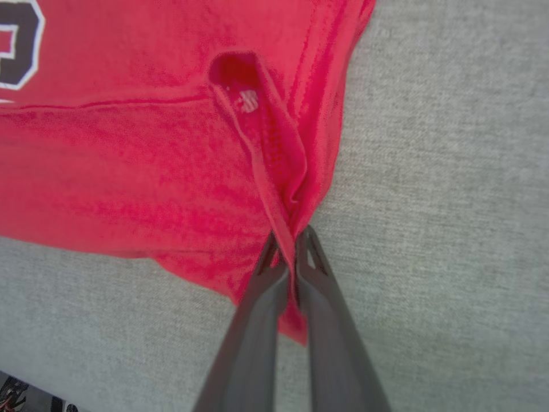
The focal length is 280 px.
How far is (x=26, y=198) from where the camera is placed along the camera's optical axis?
0.441ft

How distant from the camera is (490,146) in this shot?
0.301 ft

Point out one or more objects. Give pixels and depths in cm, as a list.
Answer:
- garment (116, 172): 12.2 cm

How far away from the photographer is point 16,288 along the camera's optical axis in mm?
150

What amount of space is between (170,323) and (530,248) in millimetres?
144

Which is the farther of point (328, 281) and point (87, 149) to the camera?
point (87, 149)

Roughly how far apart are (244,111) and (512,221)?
0.101 m

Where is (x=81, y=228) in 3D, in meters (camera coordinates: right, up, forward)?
(-0.089, -0.010, 0.129)

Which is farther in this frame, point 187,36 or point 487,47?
point 187,36

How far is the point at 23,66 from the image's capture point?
131mm

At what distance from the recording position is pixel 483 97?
3.61 inches

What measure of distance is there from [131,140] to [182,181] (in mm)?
30

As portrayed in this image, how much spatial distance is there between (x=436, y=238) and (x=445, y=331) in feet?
0.112

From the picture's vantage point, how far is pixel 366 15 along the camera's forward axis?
96mm

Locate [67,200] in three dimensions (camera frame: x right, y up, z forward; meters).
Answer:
(-0.096, 0.002, 0.130)

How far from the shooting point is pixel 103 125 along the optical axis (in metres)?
0.122

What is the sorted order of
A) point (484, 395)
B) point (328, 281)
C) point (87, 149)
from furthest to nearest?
point (87, 149)
point (484, 395)
point (328, 281)

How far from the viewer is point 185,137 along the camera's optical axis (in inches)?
4.48
